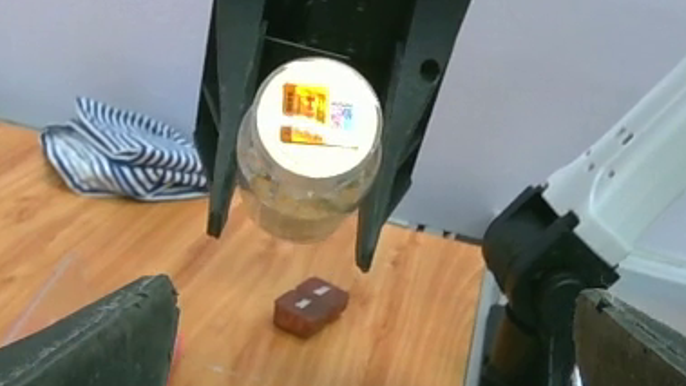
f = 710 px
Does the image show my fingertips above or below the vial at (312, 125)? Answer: below
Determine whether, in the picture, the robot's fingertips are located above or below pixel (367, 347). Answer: above
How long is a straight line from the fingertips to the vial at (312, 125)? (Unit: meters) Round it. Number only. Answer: 0.08
